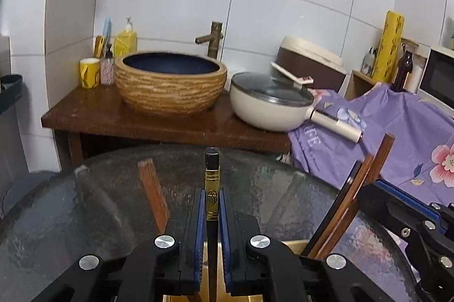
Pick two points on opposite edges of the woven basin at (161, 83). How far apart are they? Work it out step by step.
True size ~ 33.9 cm
Edges: (115, 80), (222, 87)
Apparent size = sqrt((222 - 115)**2 + (87 - 80)**2) = 107 px
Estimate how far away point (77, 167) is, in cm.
48.3
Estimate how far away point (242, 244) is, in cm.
7.9
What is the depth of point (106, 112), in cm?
73.0
